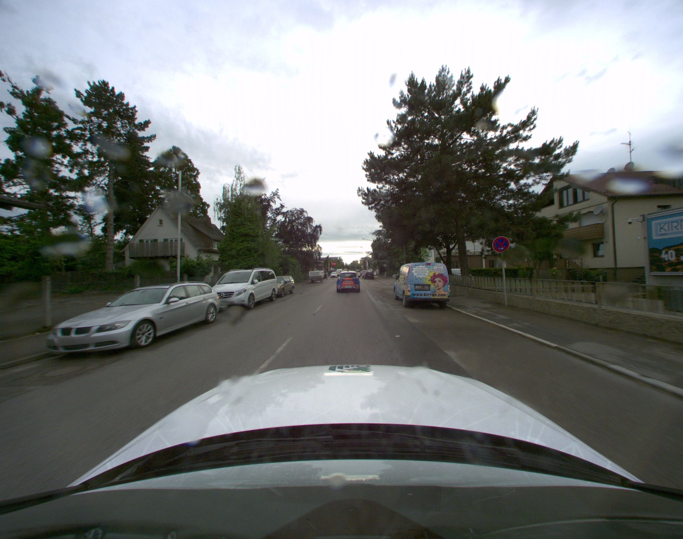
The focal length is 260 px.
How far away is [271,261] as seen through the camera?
73.2ft

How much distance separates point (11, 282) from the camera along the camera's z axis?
75.9 ft

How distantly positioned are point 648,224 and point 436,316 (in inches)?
634

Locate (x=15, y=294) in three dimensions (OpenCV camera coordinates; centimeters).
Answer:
(-2972, 232, 2297)

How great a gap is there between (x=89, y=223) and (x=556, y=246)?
2275 inches

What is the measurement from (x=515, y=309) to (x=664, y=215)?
13202mm

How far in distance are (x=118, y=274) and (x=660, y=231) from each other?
4098cm

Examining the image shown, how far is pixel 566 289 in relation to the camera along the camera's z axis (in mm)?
7147

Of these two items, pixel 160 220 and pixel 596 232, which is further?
pixel 160 220

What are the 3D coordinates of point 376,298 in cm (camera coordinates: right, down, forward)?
(162, 161, 1373)

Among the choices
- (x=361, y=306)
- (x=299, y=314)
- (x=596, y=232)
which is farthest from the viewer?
(x=596, y=232)

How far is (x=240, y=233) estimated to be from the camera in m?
21.5

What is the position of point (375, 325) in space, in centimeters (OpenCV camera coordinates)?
(79, 153, 691)

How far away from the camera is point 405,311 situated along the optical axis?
9.36m

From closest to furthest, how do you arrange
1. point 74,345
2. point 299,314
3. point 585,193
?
point 74,345
point 299,314
point 585,193

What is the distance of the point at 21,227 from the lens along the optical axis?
24.0m

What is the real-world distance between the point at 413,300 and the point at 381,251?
38.2m

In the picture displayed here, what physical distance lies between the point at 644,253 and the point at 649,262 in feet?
1.96

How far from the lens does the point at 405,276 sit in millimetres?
10689

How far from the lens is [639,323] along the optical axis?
17.3 feet

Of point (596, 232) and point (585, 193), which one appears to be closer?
point (596, 232)

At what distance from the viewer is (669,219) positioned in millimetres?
13523

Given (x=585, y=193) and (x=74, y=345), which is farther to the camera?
(x=585, y=193)
